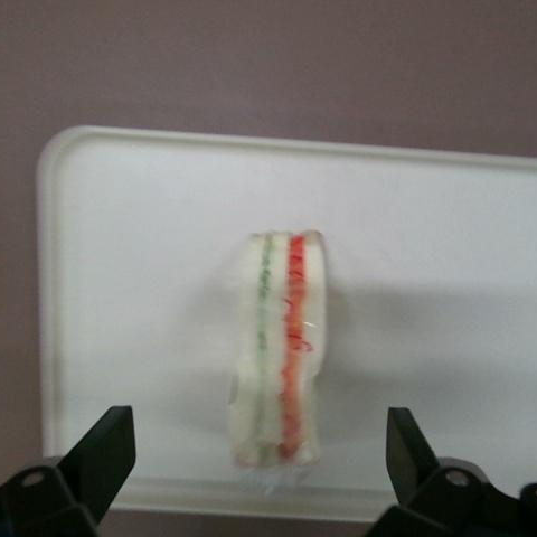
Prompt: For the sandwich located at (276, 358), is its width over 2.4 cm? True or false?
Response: True

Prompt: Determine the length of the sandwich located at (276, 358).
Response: Judging from the image, the sandwich located at (276, 358) is about 15.1 cm long.

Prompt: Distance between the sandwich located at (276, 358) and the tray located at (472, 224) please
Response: The direct distance between the sandwich located at (276, 358) and the tray located at (472, 224) works out to 16.2 cm.

